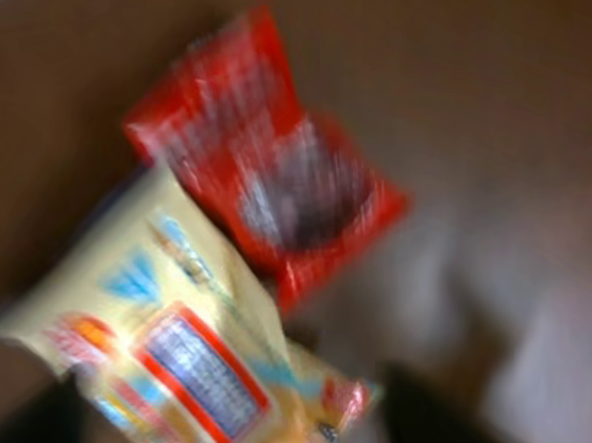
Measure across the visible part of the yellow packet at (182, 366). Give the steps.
True span: about 12.0 cm
Endpoints: (120, 427), (263, 290)
Span in the image = sqrt((263 - 120)^2 + (427 - 290)^2) = 198 px
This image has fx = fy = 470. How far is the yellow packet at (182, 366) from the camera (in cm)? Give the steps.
Depth = focal length * true span / span in the image = 470 * 12.0 / 198 = 28.5 cm
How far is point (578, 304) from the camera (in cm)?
37.8
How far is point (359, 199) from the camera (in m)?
0.301
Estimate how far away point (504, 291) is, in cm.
36.2
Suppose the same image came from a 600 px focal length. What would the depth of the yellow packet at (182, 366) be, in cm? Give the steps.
Depth = focal length * true span / span in the image = 600 * 12.0 / 198 = 36.4 cm
